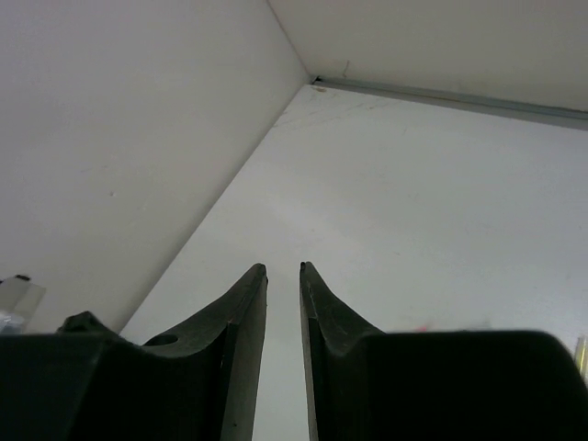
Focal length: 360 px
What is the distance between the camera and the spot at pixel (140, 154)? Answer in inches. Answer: Around 24.6 in.
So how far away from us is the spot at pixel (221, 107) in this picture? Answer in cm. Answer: Around 70.1 cm.
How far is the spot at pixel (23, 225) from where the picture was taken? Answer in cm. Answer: Around 54.1 cm.
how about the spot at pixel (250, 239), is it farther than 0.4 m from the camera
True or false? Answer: True.
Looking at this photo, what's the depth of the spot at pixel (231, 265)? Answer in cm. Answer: Around 65.8 cm.
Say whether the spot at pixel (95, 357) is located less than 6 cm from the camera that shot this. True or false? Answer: True.
